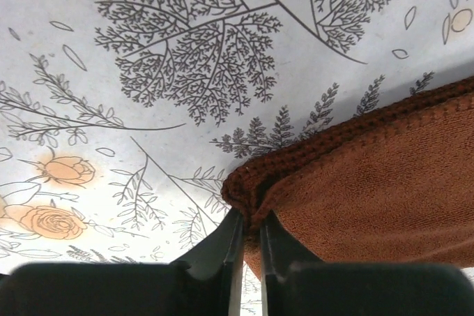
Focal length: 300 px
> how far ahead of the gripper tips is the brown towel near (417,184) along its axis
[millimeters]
9 millimeters
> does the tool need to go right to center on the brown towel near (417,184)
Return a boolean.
true
